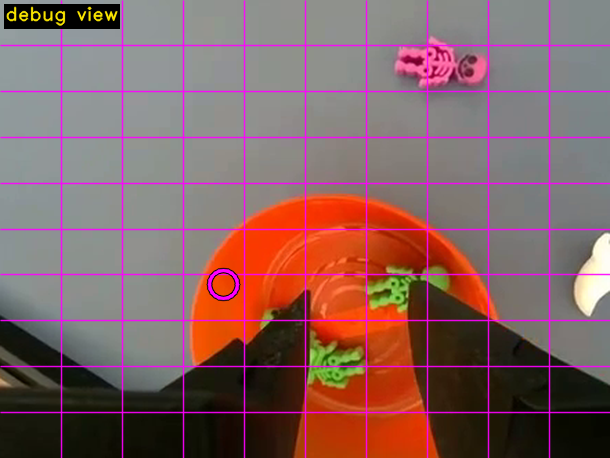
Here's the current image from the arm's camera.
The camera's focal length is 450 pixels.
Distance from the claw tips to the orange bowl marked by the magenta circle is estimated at 8.7 centimeters.
